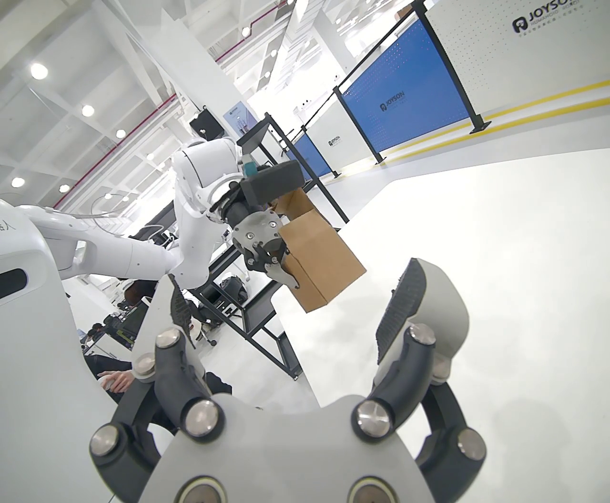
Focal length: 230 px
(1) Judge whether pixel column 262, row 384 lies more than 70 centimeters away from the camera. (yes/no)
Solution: yes
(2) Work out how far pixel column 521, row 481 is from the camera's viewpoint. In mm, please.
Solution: 162
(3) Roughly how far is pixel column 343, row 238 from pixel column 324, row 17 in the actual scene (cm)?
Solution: 512.1
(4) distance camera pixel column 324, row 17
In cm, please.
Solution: 376.5
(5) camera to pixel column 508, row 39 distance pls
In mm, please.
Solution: 1503
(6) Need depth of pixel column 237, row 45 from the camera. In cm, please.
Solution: 381.7
